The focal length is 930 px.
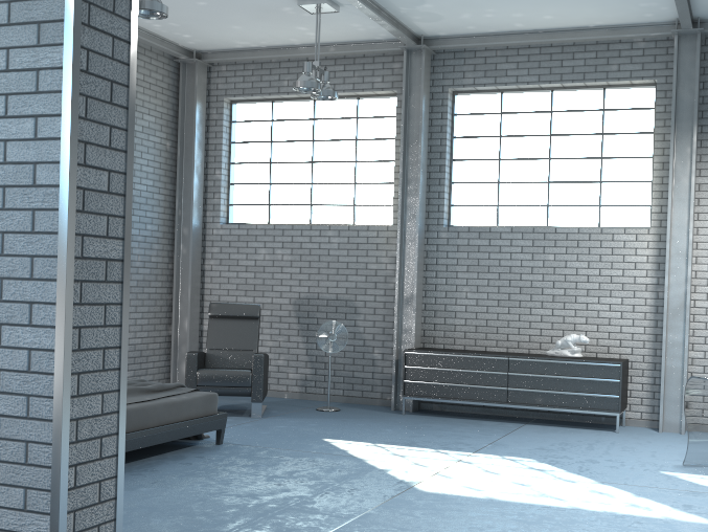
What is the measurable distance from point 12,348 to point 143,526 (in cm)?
231

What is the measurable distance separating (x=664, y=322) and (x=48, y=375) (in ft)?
23.3

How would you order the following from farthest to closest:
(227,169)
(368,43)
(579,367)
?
(227,169) > (368,43) > (579,367)

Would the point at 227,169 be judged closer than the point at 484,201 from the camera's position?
No

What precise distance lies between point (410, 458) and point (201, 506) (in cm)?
216

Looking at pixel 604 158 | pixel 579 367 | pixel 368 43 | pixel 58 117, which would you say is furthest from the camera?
pixel 368 43

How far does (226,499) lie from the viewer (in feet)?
18.5

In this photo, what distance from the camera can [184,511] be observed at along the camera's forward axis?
17.4 feet

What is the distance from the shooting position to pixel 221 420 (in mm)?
7480

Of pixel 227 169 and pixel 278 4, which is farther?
pixel 227 169

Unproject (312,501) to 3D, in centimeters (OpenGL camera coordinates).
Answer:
(-25, -143, -563)

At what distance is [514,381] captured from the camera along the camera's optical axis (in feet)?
30.1

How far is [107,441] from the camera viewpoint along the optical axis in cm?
308

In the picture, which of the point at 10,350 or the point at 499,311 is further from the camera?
the point at 499,311

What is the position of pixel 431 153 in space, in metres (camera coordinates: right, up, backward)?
(0.85, 1.23, -10.16)

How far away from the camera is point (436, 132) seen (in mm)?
10146

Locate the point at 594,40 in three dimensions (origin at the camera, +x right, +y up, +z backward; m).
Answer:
(2.43, 2.27, -9.32)

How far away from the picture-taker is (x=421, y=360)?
9.56m

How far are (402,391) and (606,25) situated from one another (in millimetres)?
4227

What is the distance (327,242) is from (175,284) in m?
1.92

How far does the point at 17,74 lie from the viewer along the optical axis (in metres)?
2.99

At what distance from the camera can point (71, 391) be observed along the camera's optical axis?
9.57 ft

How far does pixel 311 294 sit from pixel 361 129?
1.98 metres
